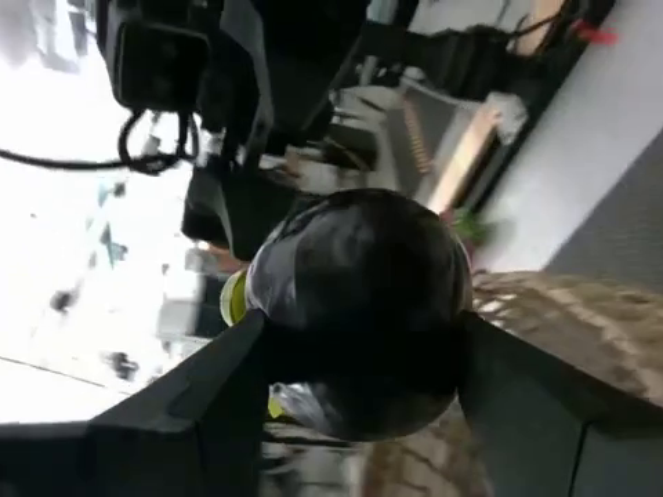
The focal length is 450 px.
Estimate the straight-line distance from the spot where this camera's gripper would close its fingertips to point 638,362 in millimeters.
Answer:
148

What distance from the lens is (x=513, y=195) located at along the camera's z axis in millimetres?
602

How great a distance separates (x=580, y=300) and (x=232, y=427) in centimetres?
21.4

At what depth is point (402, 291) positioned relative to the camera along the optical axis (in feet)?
0.309

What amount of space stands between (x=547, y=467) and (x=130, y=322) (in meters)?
5.060

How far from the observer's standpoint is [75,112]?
11.326ft

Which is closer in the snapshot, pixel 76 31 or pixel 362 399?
pixel 362 399

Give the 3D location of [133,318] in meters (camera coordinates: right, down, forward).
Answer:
(-2.072, 0.729, 4.603)

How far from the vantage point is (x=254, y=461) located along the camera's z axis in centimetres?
9.0

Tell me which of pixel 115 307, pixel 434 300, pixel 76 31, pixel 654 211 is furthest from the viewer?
pixel 115 307

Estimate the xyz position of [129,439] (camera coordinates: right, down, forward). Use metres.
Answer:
(-0.020, 0.019, 0.043)

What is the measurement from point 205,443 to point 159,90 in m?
0.222

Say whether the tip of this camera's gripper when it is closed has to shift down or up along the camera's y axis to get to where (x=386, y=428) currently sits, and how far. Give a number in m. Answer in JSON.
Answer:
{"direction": "down", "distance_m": 0.021}

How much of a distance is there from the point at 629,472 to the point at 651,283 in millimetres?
403

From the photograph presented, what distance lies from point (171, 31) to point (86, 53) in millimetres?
3631

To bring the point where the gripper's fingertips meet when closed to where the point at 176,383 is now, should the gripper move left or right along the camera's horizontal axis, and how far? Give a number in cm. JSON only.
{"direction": "left", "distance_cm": 3.2}

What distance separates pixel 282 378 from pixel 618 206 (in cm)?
43.8

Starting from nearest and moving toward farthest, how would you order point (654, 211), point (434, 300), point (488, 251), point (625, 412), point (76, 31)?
point (625, 412), point (434, 300), point (654, 211), point (488, 251), point (76, 31)

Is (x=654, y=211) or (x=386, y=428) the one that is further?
(x=654, y=211)

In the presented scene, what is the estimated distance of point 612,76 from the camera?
0.459 metres

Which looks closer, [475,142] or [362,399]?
[362,399]

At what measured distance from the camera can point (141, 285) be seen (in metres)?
4.619

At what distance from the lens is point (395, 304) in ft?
0.308

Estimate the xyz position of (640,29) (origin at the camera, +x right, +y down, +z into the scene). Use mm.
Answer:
(296, -210, 434)

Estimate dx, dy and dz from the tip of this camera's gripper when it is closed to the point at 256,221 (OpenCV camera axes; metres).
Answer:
(-0.048, -0.034, 0.127)

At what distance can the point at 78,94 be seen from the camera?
3.402 meters

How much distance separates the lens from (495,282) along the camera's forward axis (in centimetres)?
29.7
